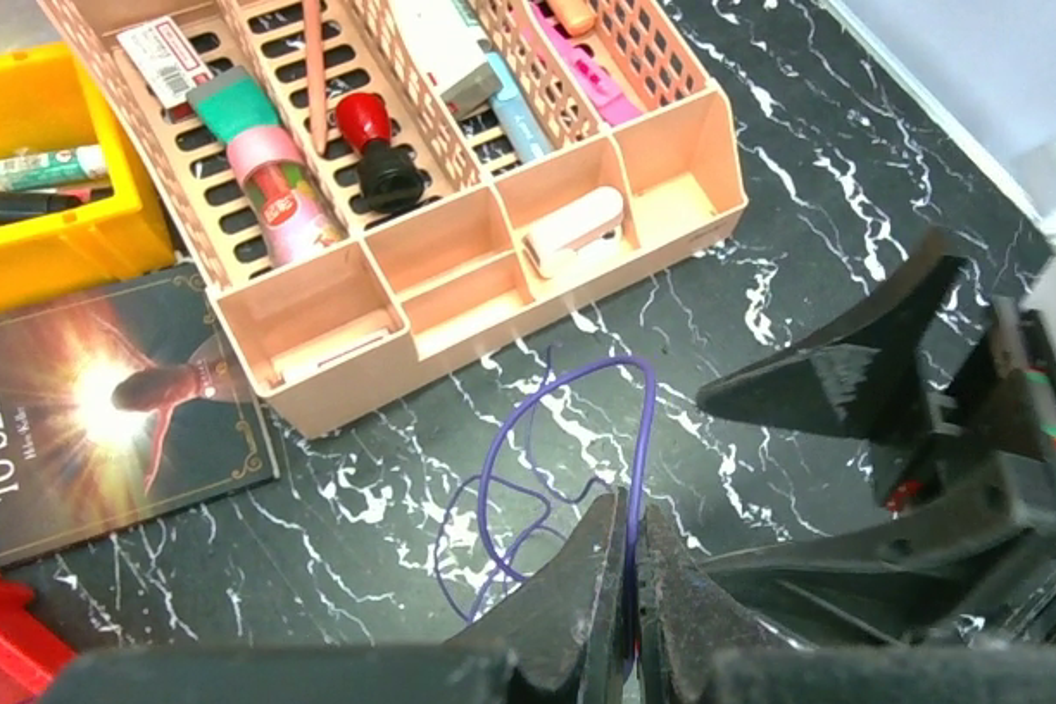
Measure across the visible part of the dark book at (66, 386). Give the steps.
Physical size ≈ 14.3 cm
Edges: (46, 304), (104, 533)
Size in the image = √((104 − 46)² + (533 − 304)²) = 236 px
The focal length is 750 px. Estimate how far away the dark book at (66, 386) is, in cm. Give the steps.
Depth = focal length × physical size ÷ size in the image = 750 × 14.3 ÷ 236 = 45.4 cm
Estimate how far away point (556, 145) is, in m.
0.533
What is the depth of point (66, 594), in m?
0.417
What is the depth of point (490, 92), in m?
0.520
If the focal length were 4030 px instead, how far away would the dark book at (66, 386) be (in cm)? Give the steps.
Depth = focal length × physical size ÷ size in the image = 4030 × 14.3 ÷ 236 = 244.2 cm
